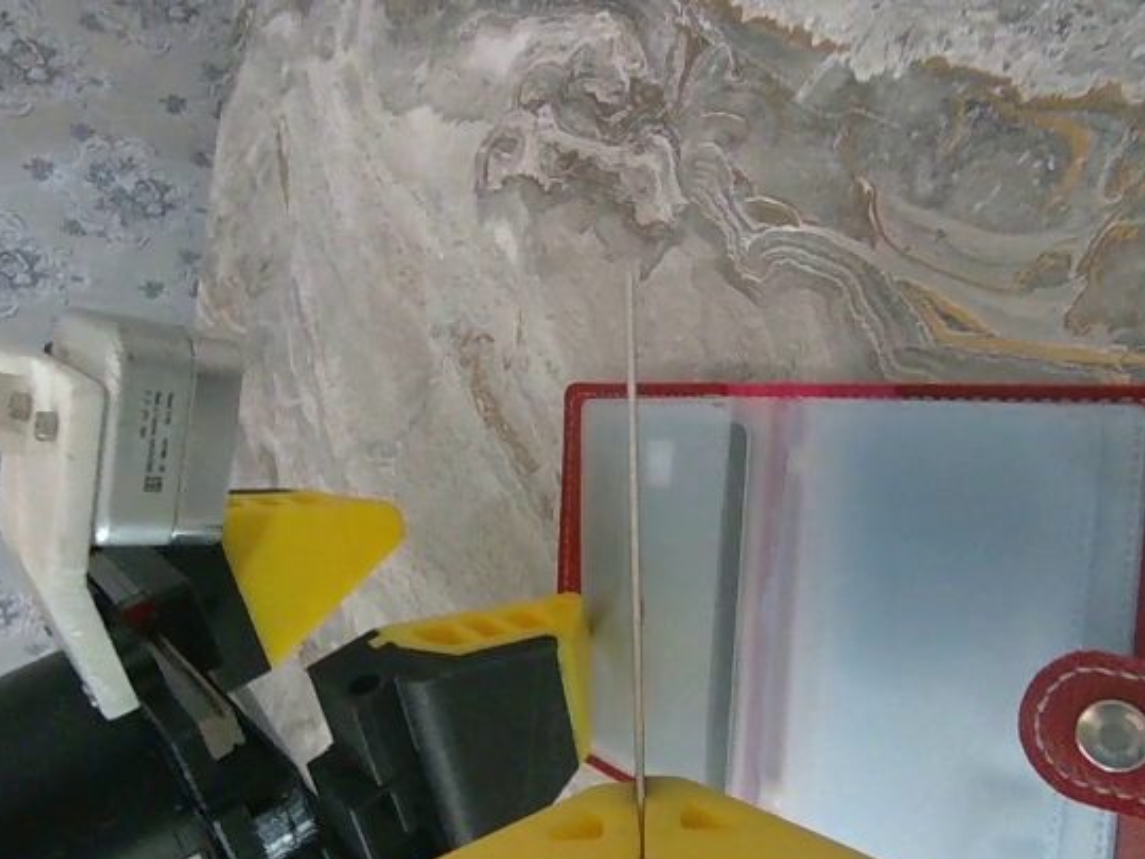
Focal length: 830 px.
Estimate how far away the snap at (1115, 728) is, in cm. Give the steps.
True size ≈ 1.1 cm
Endpoints: (1115, 700), (1115, 770)
Apparent size = 770 - 700 = 70 px
Depth = focal length * true size / apparent size = 830 * 1.1 / 70 = 13.0 cm
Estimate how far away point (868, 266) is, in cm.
17.0
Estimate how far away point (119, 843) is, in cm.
16.9
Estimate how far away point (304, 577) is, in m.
0.264
